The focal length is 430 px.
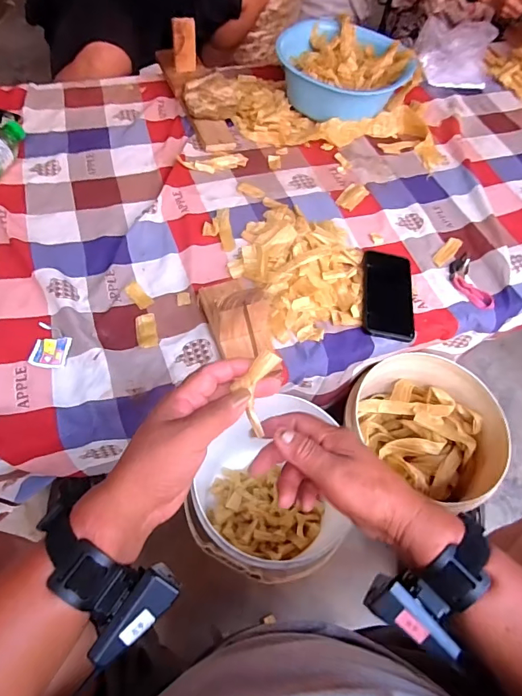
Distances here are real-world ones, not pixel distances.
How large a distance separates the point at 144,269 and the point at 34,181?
0.274 m

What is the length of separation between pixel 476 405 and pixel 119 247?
0.646 metres

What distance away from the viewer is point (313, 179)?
806 millimetres

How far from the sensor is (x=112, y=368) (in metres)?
0.562

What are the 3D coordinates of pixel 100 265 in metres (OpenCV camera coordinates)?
(-0.244, -0.125, 0.656)

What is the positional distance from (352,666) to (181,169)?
745 mm

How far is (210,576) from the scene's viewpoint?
0.752 meters

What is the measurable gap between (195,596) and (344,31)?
111.6 centimetres

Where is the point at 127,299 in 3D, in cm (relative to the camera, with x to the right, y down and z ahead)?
(-19.7, -7.1, 63.2)

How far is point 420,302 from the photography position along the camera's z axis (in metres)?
0.673

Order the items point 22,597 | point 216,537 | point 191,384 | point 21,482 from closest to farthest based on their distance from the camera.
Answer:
point 22,597 < point 191,384 < point 216,537 < point 21,482

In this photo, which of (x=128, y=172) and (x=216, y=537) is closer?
(x=216, y=537)

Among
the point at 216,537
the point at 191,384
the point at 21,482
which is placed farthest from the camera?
the point at 21,482

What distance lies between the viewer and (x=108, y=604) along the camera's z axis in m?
0.307

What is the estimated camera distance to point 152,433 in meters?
0.328

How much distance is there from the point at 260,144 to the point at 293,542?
2.422 feet

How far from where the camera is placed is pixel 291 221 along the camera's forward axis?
0.706 m

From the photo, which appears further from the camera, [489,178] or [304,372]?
[489,178]

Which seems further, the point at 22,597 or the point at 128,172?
the point at 128,172

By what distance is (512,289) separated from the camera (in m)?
0.694

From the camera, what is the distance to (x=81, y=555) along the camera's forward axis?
0.298 m

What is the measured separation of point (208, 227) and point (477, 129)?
2.133 ft

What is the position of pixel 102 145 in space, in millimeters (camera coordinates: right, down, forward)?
(-292, -372, 790)
